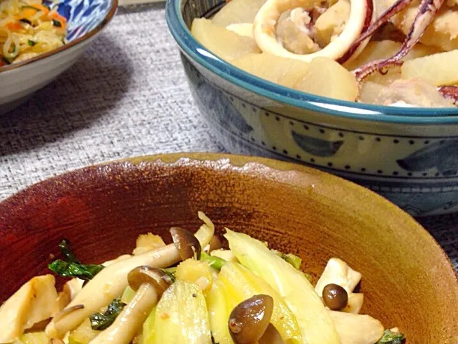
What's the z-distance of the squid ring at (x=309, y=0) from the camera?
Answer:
42.7 cm.
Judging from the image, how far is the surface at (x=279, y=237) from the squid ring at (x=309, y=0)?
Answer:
12.0 cm.
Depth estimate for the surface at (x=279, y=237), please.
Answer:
37.0 cm.
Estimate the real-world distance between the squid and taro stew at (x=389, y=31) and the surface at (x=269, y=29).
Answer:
5.5 cm.
